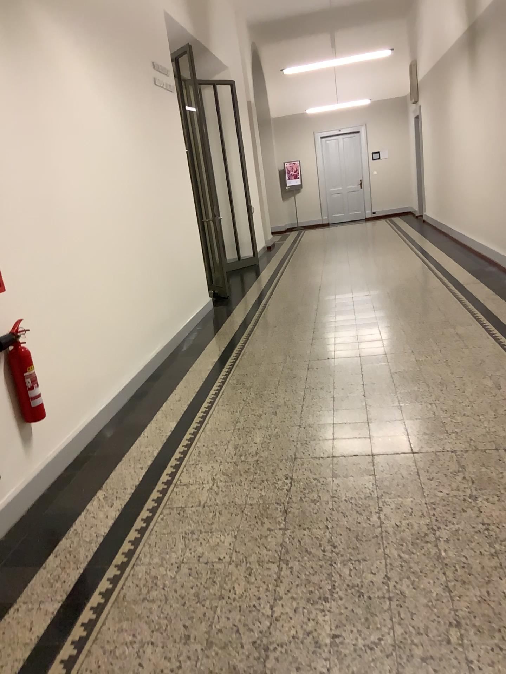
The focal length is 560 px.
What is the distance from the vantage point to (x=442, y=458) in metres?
2.74

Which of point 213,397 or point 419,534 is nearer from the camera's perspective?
point 419,534

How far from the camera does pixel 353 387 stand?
3.82 metres

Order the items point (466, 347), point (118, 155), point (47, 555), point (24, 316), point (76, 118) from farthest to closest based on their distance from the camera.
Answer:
1. point (118, 155)
2. point (466, 347)
3. point (76, 118)
4. point (24, 316)
5. point (47, 555)

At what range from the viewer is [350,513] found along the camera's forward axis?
7.91 ft

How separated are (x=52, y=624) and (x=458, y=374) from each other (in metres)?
2.84

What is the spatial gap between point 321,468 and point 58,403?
1.55 metres

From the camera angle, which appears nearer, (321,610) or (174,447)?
(321,610)

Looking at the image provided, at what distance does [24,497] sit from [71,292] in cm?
128

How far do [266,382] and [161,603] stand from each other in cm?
223

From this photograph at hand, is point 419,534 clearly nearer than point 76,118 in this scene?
Yes

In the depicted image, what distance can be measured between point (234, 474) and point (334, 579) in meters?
0.96

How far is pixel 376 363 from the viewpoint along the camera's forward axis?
13.8ft

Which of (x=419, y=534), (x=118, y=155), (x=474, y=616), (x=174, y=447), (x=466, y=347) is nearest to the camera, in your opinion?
(x=474, y=616)

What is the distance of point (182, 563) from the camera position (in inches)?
88.4

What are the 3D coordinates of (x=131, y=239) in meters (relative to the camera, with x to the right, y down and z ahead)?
(-0.98, -0.74, 4.58)

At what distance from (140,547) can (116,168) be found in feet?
10.1

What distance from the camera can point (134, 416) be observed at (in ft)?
12.8

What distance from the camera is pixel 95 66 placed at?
426 centimetres

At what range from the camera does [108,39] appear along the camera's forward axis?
4578mm

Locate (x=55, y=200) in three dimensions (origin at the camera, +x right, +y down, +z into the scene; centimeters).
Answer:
(-120, -79, 343)

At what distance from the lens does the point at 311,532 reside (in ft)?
7.64

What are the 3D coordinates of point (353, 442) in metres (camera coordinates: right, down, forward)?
(0.55, 0.61, 3.05)
